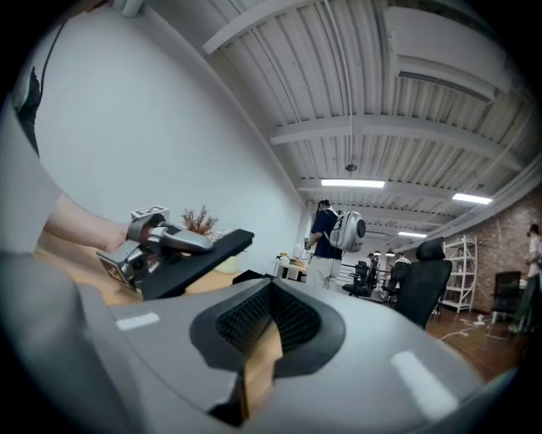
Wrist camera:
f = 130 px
sensor-to-point at (301,233) distance - 14.1ft
est. distance the point at (301,233) to the point at (214,186) - 11.3ft
sensor-to-point at (284,147) distance - 8.5ft
the point at (334,236) depth estimate - 3.8ft
the point at (359,141) ↔ the point at (263,119) distance - 5.8ft
